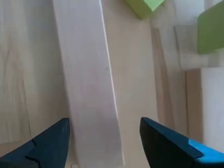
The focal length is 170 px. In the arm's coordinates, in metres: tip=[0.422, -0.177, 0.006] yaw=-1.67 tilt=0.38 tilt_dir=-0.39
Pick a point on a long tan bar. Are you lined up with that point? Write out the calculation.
Long tan bar: at (86, 79)
Going straight down, the gripper lands at: (106, 124)
Gap right in the picture: about -0.014 m
Gap up in the picture: about 0.028 m
Picture right, in the arm's axes = (cos(yaw), sin(yaw)) = (cos(-1.67), sin(-1.67)) = (-0.099, -0.995)
Picture up, in the arm's axes = (-sin(yaw), cos(yaw)) = (0.995, -0.099)
Move = gap right * picture right + gap up * picture up = -0.014 * (-0.099, -0.995) + 0.028 * (0.995, -0.099) = (0.029, 0.011) m
Goal = tip + move = (0.422, -0.177) + (0.029, 0.011) = (0.451, -0.166) m
Length of the move = sqrt(0.029^2 + 0.011^2) = 0.031 m
Lined up (within 0.02 m)? 0.031 >= 0.02, so no
